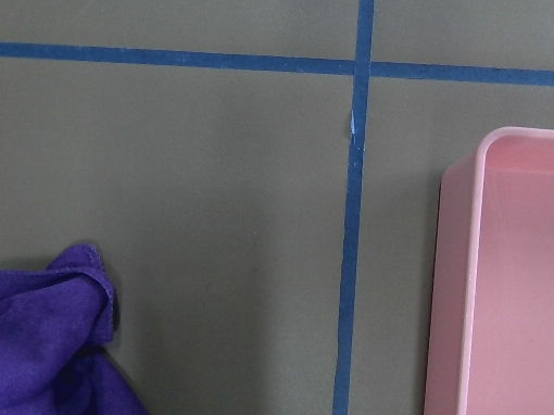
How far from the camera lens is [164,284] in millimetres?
343

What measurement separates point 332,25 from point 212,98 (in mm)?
94

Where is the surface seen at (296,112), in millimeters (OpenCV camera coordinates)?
(13, -63, 333)

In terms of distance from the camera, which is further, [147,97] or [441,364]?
[147,97]

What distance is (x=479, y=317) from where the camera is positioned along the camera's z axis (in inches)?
12.64

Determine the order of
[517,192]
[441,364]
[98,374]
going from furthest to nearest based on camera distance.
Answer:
[98,374]
[517,192]
[441,364]

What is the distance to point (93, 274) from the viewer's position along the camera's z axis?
33.4 centimetres

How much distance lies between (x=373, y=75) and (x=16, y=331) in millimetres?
271

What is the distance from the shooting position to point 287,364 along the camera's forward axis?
0.336 metres

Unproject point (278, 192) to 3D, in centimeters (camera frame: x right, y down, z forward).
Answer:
(0.1, -1.0, 33.5)

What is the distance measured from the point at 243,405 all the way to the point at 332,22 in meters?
0.262

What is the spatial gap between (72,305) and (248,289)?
11.0 centimetres

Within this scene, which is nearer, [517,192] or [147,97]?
[517,192]

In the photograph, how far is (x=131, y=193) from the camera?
1.125ft

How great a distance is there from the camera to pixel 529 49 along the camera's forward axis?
319mm

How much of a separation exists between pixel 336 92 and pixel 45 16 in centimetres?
20.3

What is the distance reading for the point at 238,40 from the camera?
335 mm

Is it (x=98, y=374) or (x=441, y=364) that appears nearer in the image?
(x=441, y=364)

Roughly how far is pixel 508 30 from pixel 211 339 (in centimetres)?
28.4

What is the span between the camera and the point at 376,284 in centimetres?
33.1

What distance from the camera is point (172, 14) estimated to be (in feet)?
1.109

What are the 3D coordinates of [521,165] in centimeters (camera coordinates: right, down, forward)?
(15.7, -2.7, 31.4)

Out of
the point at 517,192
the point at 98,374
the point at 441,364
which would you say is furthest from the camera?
the point at 98,374
